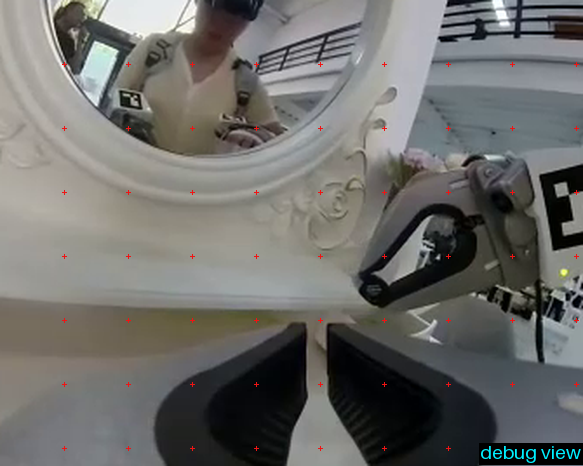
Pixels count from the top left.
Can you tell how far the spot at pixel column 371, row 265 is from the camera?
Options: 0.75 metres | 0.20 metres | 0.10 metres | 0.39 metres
0.20 metres
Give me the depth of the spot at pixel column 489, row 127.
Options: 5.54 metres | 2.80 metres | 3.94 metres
2.80 metres
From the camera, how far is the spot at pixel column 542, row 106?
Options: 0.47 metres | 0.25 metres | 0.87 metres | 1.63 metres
1.63 metres
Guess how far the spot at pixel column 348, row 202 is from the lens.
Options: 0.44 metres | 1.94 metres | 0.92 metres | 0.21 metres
0.44 metres
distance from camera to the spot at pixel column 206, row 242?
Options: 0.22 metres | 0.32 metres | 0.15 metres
0.32 metres
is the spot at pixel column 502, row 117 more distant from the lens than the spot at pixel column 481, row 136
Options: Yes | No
No
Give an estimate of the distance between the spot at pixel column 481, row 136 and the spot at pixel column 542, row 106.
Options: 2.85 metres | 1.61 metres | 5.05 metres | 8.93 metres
1.61 metres
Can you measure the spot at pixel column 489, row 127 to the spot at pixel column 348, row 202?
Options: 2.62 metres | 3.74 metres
3.74 metres
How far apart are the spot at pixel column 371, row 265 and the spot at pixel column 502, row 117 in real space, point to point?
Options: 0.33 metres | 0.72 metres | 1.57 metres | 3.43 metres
3.43 metres
